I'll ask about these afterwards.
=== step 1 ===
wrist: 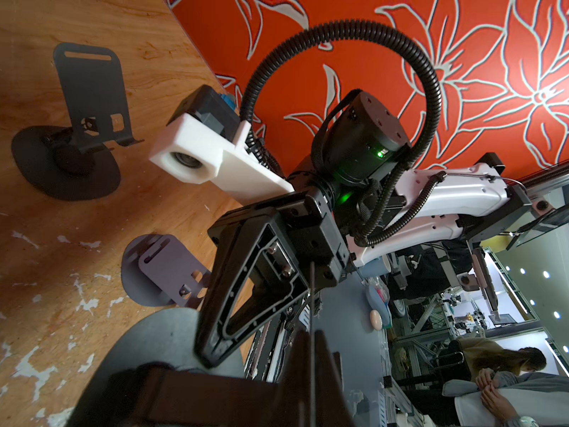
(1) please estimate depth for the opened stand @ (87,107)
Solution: 230 mm.
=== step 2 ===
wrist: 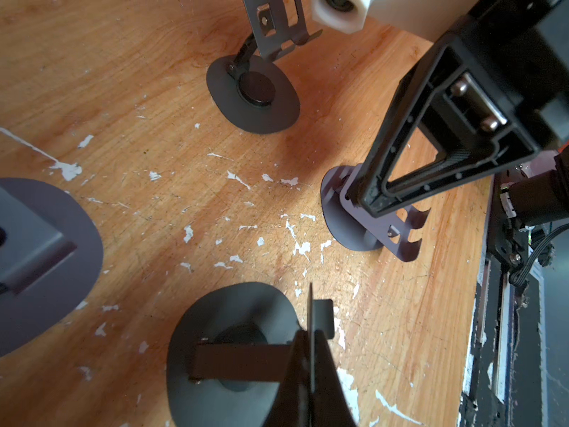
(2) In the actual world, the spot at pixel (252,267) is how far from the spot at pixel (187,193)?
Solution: 68 mm.
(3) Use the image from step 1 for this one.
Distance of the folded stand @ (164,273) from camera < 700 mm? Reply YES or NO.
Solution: YES.
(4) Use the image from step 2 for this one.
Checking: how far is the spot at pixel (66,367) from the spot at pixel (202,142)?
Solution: 145 mm.
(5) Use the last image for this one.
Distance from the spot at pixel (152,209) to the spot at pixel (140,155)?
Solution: 38 mm.
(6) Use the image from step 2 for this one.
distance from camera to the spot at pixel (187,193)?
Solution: 180 mm.
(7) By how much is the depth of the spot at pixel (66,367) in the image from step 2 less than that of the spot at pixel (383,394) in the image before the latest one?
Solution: 527 mm.
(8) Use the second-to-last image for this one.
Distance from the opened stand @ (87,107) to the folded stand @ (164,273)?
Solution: 170 mm.
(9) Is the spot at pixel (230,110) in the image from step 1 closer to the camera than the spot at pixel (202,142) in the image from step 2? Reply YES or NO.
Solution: YES.
